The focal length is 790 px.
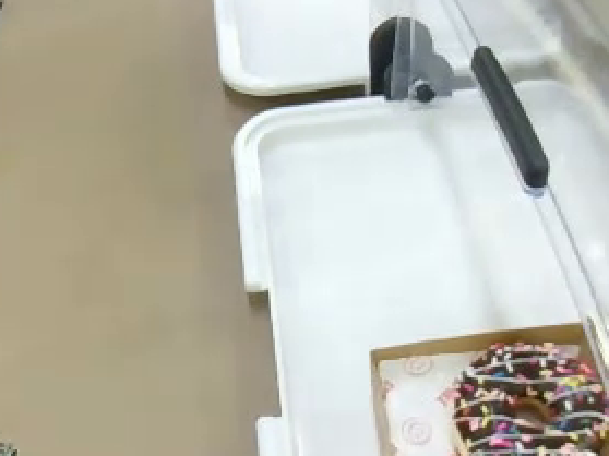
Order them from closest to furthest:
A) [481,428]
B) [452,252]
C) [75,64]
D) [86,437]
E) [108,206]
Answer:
[481,428]
[86,437]
[452,252]
[108,206]
[75,64]

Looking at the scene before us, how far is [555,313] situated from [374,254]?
134mm

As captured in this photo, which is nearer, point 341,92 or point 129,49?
point 341,92

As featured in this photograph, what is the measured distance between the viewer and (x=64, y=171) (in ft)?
2.127

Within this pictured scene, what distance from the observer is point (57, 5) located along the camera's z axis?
0.836m

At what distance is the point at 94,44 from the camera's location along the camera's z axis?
0.774m

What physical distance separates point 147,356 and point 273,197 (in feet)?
0.518

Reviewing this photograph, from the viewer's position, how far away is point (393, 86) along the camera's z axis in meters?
0.623

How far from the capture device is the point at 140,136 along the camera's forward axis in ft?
2.197

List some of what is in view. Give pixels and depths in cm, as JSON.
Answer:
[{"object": "sprinkled donut", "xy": [522, 415], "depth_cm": 42.8}]

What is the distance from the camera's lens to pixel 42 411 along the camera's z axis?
49.2 cm

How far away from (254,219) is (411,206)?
0.119 metres

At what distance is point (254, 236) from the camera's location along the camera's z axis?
547 millimetres

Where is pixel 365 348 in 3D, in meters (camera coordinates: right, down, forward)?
(0.040, 0.077, 0.509)

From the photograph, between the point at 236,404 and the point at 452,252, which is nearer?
the point at 236,404

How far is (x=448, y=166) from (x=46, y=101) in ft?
1.235

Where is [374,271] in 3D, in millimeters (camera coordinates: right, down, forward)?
(49, 30, 549)

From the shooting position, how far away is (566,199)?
343 millimetres
